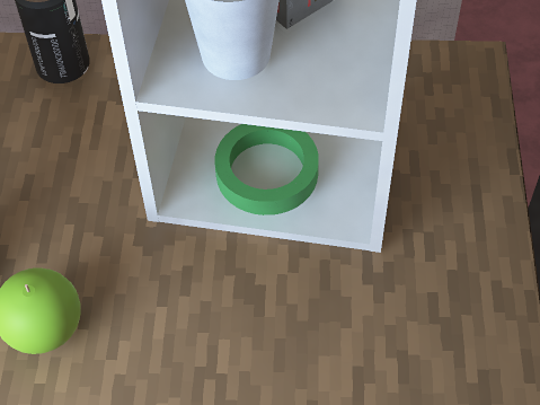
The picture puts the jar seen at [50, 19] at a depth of 40.4 in.
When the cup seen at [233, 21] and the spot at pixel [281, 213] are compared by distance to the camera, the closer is the cup seen at [233, 21].
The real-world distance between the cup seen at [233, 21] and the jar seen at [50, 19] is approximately 12.2 in.
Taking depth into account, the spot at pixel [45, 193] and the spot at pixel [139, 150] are 6.6 in apart.
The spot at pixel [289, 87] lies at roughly 33.9 in from the camera.
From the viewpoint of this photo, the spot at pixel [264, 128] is 40.5 in away.
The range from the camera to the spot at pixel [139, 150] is 35.9 in.
